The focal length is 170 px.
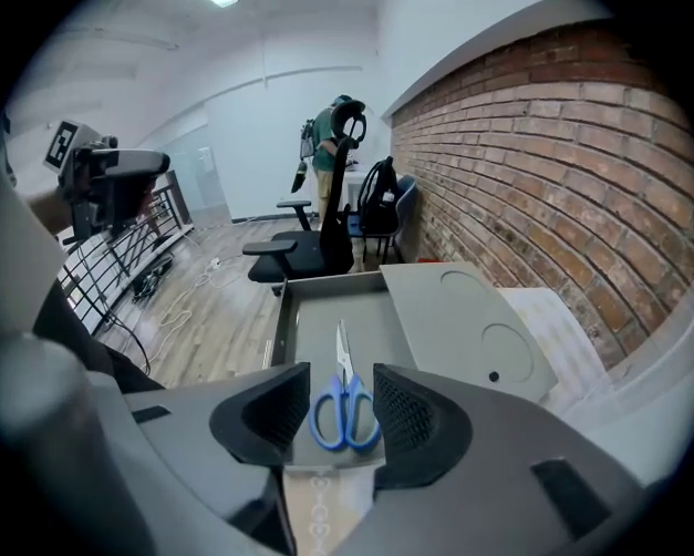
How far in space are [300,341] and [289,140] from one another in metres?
2.611

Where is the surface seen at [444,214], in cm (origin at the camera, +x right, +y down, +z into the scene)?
(52.7, -34.7, 80.6)

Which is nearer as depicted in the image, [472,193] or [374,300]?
[374,300]

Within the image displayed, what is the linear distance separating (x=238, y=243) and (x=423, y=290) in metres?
2.480

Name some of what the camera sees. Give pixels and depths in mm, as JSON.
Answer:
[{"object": "open grey box", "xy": [316, 319], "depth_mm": 240}, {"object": "scissors", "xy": [345, 410], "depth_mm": 149}]

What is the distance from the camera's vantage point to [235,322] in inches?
43.56

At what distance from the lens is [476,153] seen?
495 millimetres

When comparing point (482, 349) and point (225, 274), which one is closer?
point (482, 349)

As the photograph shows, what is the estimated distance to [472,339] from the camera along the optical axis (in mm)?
162

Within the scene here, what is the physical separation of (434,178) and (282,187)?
2.158m

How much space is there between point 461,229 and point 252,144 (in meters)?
2.725

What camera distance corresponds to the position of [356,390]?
0.528ft

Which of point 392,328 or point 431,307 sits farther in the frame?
point 392,328

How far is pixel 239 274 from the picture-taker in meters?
1.544

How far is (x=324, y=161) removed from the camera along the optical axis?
1.494m

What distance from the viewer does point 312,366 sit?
0.620 ft

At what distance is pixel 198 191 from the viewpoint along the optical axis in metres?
2.176

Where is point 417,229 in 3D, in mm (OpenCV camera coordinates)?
(529, -362, 1177)
